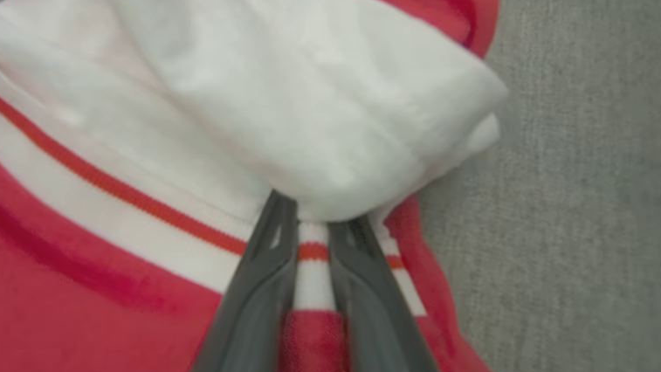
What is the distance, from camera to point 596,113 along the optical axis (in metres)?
0.134

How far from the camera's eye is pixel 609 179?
0.410 feet

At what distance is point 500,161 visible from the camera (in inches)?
4.84

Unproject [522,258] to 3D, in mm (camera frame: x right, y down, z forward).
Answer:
(49, 18, 113)

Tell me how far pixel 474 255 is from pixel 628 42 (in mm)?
98

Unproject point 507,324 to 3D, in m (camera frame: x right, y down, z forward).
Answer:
(0.042, 0.033, 0.106)

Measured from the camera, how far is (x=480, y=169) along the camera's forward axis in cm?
12.1

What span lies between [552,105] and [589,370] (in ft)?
0.242

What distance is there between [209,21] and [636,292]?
0.409 ft

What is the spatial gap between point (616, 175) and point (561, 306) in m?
0.044

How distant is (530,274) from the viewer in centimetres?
11.1

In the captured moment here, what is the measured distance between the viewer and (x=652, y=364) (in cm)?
10.7

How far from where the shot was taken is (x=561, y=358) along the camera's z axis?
0.104m

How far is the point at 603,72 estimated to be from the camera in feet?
0.461

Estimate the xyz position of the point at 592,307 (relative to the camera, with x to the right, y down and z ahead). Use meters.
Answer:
(0.064, 0.030, 0.110)

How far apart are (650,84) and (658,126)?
0.016 metres

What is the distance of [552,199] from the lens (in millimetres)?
120
